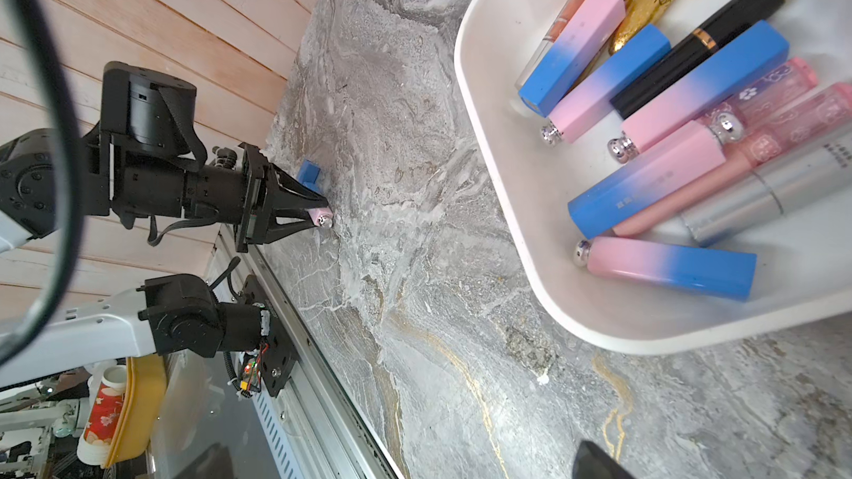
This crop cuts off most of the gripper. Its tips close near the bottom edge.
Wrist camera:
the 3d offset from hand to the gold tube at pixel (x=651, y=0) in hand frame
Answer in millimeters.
147 mm right, 126 mm up, 198 mm forward

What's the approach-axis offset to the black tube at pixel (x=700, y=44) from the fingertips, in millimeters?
160 mm

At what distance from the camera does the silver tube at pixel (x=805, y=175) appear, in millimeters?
155 mm

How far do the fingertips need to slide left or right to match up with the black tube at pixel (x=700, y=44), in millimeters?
158 mm right

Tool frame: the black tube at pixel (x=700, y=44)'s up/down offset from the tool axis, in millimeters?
101 mm up

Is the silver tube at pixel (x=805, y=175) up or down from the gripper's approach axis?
Up

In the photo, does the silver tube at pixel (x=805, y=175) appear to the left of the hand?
No

